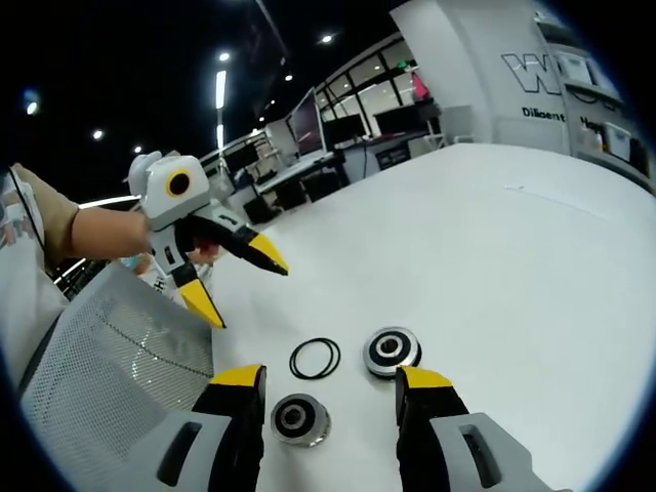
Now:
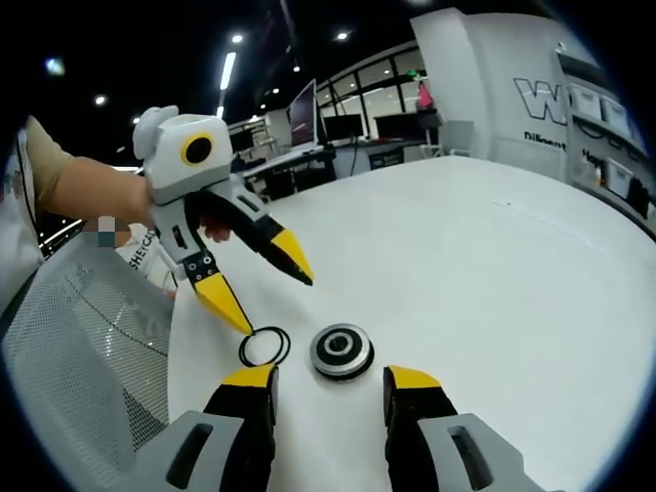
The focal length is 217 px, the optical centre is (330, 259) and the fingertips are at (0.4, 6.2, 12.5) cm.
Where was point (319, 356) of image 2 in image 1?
[372, 359]
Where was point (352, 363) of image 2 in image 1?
[403, 363]
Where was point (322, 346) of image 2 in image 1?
[374, 350]
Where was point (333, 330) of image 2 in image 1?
[383, 334]
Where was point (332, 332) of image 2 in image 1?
[382, 336]
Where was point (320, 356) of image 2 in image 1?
[373, 359]
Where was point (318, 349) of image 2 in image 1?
[370, 352]
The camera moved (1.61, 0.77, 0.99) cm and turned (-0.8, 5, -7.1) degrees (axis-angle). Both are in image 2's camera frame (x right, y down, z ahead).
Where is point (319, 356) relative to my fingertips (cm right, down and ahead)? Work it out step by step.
Match in image 1: (372, 359)
Lens distortion: too large to triangulate
Depth ≈ 13.4 cm
Right of the camera ≈ -0.8 cm
Down from the camera ≈ 6.4 cm
Offset = (right, down, depth) - fingertips = (-0.8, 6.4, 13.4) - (0.4, 6.2, 12.5) = (-1.2, 0.2, 0.9) cm
Between the fingers? maybe
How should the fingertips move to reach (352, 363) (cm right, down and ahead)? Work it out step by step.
Match in image 1: (403, 363)
Lens distortion: too large to triangulate
Depth ≈ 12.4 cm
Right of the camera ≈ 1.4 cm
Down from the camera ≈ 6.5 cm
Offset = (right, down, depth) - fingertips = (1.4, 6.5, 12.4) - (0.4, 6.2, 12.5) = (1.0, 0.3, -0.1) cm
Between the fingers? yes
